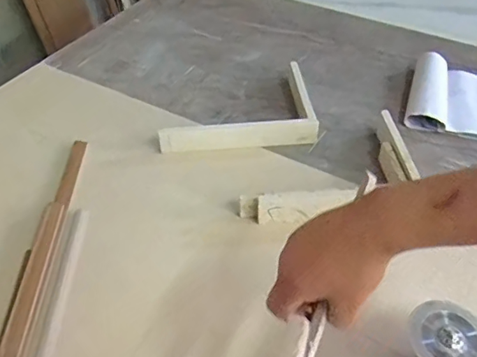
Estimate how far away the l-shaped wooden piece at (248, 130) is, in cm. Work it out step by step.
Endpoints: (160, 152), (303, 78)
Real size ≈ 32.2 cm
Size in the image = √((303 - 160)² + (152 - 78)²) = 161 px
Focal length ≈ 490 px
Depth = focal length · real size / size in the image = 490 · 32.2 / 161 = 98.0 cm
